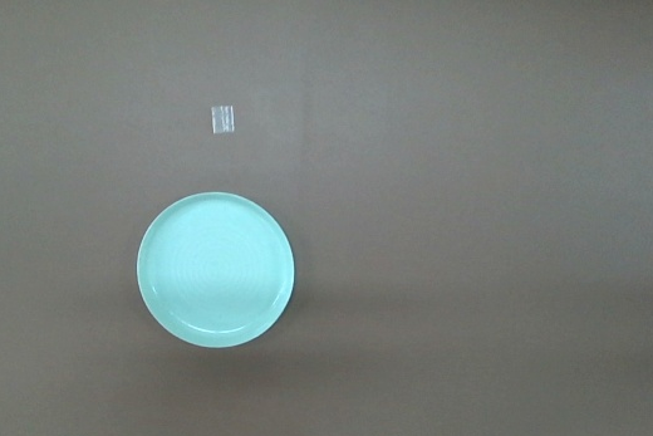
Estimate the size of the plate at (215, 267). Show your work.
True span ≈ 18.6 cm
Opposite edges: (137, 270), (293, 270)
Span in the image = 293 - 137 = 156 px
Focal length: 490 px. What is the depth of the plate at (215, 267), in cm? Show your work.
Distance from the camera = focal length × true span / span in the image = 490 × 18.6 / 156 = 58.4 cm
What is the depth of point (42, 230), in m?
0.59
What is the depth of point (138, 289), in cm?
59.9
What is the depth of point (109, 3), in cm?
53.9
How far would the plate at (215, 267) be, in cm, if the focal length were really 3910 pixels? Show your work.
Distance from the camera = focal length × true span / span in the image = 3910 × 18.6 / 156 = 466.2 cm
